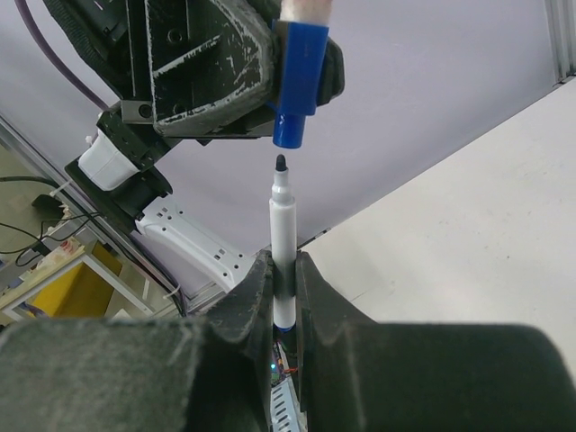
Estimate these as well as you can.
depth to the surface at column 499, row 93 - 0.777m
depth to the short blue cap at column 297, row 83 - 0.094m
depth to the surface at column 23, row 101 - 0.598m
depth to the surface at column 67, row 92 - 0.604m
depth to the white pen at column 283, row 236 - 0.129m
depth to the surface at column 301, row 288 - 0.109m
